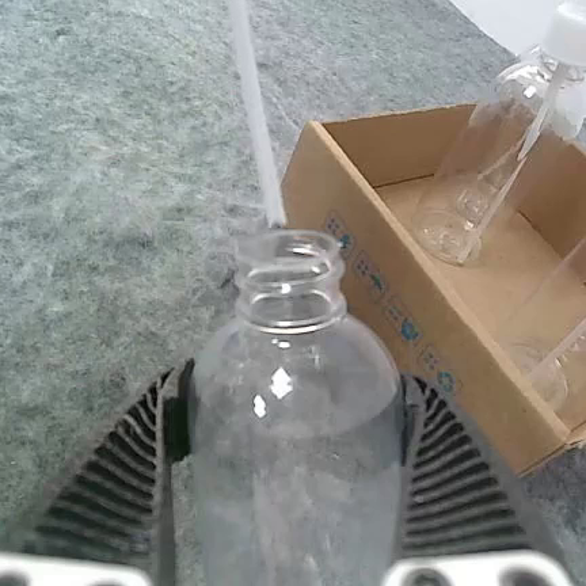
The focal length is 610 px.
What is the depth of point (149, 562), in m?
0.082
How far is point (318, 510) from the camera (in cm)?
11.1
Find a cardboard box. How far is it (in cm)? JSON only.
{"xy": [372, 159], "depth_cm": 31.8}
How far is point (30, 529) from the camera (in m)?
0.081
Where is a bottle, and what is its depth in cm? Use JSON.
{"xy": [296, 403], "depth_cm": 11.0}
